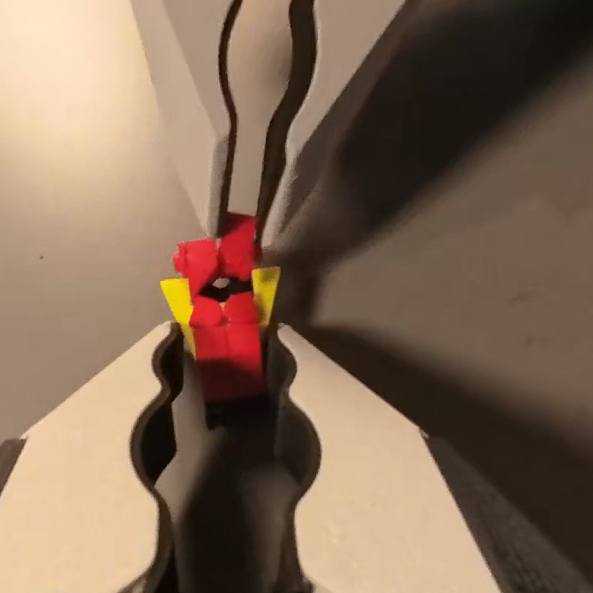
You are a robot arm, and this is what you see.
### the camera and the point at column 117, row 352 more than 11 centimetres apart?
yes

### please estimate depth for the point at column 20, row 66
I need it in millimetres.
196 millimetres

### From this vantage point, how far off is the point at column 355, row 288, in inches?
6.4 inches

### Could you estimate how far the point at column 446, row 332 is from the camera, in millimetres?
157 millimetres

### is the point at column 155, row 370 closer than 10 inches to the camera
yes

